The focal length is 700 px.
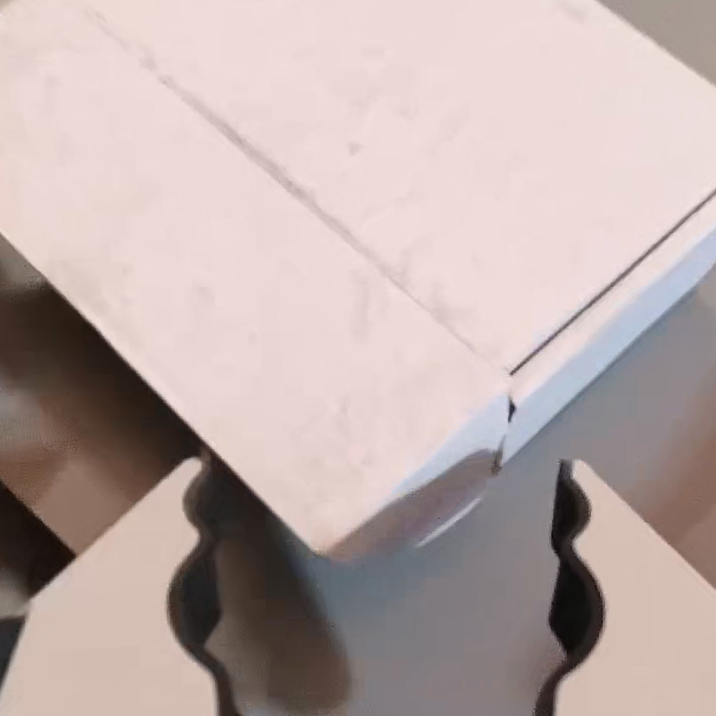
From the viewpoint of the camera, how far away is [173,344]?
0.148 meters

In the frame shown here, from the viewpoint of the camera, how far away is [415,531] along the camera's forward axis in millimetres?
161

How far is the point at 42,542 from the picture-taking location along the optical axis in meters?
0.271

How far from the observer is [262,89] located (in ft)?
0.593

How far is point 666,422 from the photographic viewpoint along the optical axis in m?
0.201

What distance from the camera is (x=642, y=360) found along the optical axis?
21.2cm

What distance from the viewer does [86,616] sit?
8.6cm
